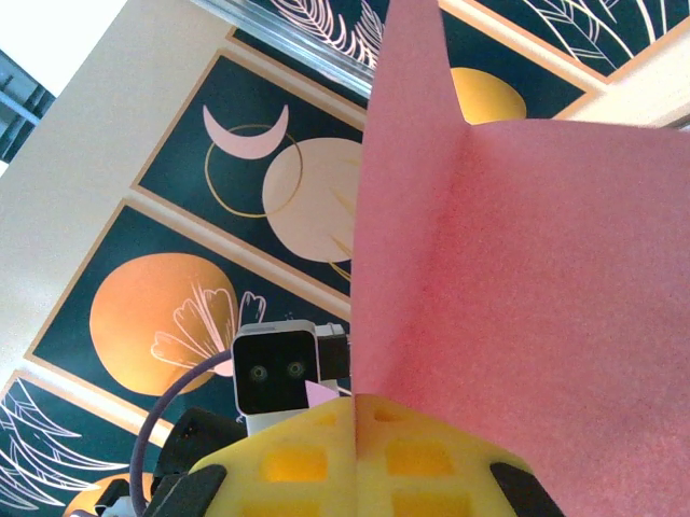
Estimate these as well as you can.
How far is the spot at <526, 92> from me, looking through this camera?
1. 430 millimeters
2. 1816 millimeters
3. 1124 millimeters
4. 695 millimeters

4

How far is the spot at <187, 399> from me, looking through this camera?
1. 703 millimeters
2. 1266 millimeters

1

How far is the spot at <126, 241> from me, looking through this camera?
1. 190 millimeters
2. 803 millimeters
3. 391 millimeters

2

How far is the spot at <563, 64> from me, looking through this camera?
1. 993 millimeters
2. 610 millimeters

2

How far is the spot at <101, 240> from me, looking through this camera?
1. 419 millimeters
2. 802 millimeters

2

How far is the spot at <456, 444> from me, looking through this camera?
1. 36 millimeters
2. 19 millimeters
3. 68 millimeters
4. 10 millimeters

3

